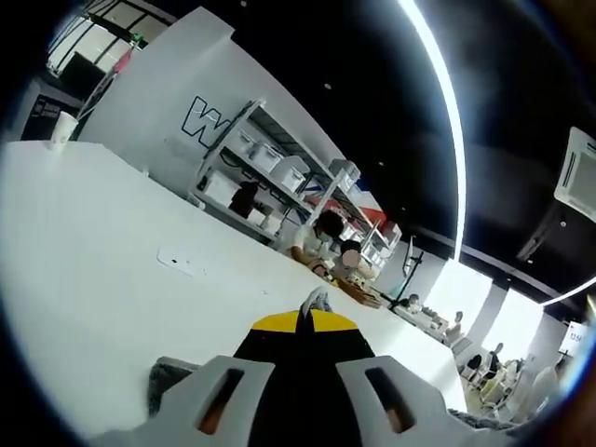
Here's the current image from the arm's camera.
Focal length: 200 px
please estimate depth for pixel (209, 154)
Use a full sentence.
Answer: Pixel (209, 154) has a depth from the camera of 2.21m.
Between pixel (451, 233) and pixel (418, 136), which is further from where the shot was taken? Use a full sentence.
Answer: Of the pair pixel (418, 136) and pixel (451, 233), the one farther out is pixel (451, 233).
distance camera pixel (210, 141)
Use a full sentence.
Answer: Measured from the camera, pixel (210, 141) is 2.18m away.
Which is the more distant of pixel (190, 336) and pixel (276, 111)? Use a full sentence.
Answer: When pixel (190, 336) and pixel (276, 111) are compared by camera distance, the farther is pixel (276, 111).
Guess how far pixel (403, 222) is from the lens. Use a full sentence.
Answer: From the viewpoint of this photo, pixel (403, 222) is 4.71m away.
